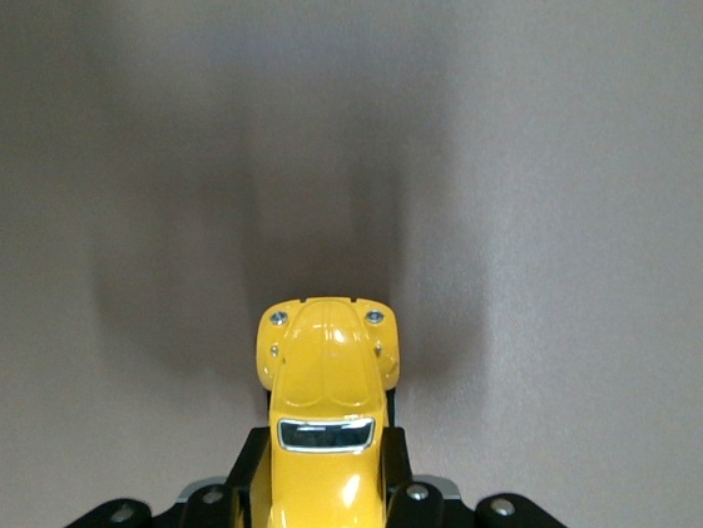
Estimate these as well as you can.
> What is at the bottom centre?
It is a toy car held between black gripper jaws.
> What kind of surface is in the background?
A plain, smooth grey surface.
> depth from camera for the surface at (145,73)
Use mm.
163
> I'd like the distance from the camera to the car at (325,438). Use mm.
138
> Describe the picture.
A black gripper holds a shiny yellow toy car over a plain grey surface with soft shadows on it.
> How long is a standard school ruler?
About 30 centimetres.
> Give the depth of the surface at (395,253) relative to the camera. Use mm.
165
